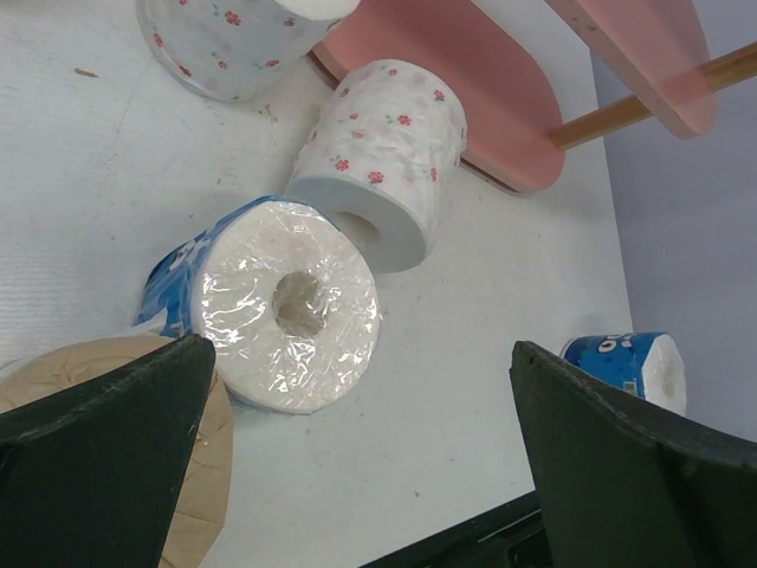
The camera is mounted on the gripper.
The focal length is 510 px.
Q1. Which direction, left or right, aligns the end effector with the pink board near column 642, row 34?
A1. Pretty sure it's right.

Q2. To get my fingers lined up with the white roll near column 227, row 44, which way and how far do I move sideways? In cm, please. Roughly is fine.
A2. 9 cm to the left or so.

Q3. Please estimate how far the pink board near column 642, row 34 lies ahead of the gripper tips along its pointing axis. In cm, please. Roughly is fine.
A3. I'd say 33 cm.

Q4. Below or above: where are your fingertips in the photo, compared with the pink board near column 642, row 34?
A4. The fingertips appear below the pink board near column 642, row 34 in the photo.

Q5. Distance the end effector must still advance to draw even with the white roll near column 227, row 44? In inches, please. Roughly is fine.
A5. About 9 in.

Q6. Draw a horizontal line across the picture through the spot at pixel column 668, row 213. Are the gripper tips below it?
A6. Yes.

